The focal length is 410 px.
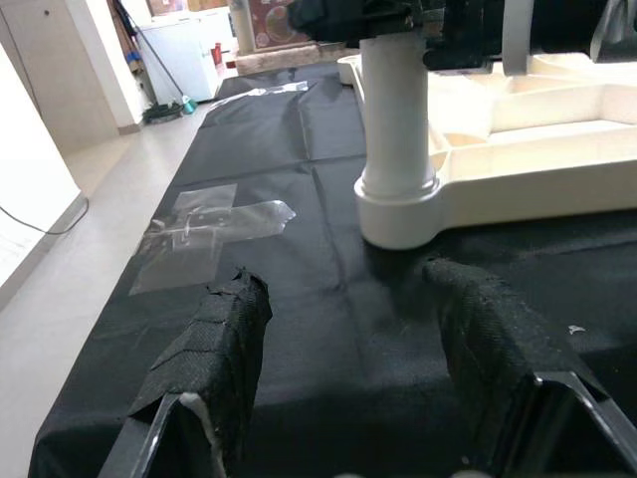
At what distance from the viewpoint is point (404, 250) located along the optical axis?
0.847ft

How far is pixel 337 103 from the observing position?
573 mm

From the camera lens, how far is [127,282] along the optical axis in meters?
0.269

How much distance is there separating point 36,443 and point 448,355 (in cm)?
19.6

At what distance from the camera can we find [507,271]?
227 millimetres

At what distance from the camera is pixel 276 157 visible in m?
0.425

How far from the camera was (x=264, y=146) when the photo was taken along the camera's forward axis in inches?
18.04

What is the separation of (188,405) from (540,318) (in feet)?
0.196

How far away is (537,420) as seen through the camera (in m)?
0.063

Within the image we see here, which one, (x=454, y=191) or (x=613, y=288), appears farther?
(x=454, y=191)

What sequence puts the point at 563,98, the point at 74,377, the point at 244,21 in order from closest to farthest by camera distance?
1. the point at 74,377
2. the point at 563,98
3. the point at 244,21

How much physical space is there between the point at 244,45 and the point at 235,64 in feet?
0.245

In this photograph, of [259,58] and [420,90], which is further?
[259,58]

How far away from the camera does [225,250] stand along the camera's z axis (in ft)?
0.937

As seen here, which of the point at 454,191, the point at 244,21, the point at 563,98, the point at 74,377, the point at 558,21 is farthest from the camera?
the point at 244,21

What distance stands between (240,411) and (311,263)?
0.183 m

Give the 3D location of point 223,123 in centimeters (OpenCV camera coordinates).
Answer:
(-14.0, -16.2, 56.1)

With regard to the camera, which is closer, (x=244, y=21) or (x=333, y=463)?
(x=333, y=463)

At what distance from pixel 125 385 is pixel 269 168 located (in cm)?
25.3

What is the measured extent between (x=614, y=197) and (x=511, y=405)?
0.811 ft

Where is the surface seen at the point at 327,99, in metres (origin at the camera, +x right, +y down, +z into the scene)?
(0.005, -0.211, 0.602)

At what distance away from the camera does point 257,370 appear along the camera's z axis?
0.088m

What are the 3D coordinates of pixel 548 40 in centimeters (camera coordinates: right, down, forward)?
(9.2, -8.3, 16.7)
